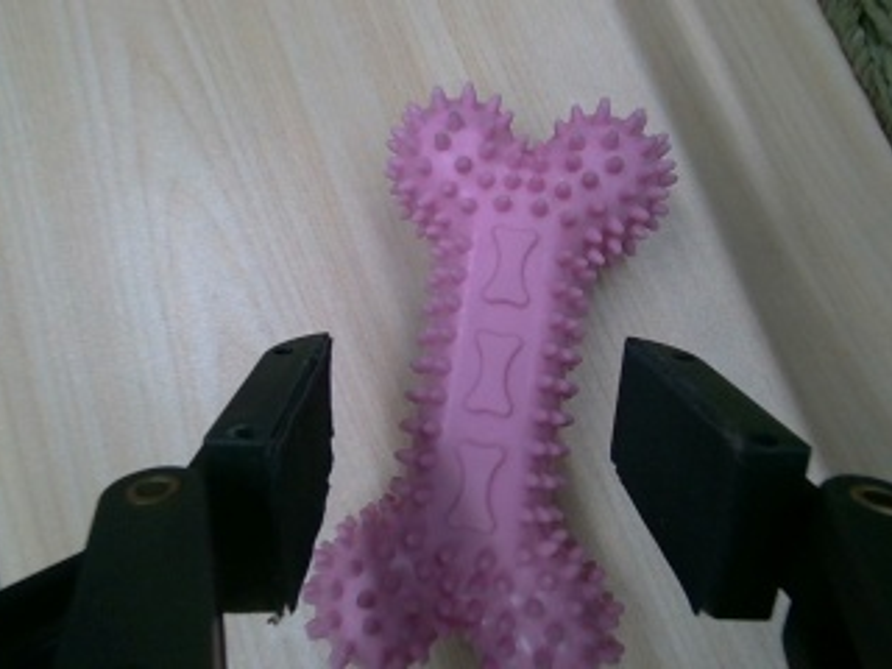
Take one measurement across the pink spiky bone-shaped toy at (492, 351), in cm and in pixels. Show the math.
Actual size ≈ 9.3 cm
Endpoints: (461, 630), (516, 140)
Apparent size = sqrt((516 - 461)^2 + (630 - 140)^2) = 493 px
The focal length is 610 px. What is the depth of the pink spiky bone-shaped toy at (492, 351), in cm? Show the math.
Distance from the camera = focal length * actual size / apparent size = 610 * 9.3 / 493 = 11.5 cm
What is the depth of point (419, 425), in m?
0.11
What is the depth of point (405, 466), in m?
0.12
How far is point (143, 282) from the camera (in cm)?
15.0
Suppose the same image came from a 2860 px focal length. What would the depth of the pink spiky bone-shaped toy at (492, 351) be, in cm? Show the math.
Distance from the camera = focal length * actual size / apparent size = 2860 * 9.3 / 493 = 54.0 cm
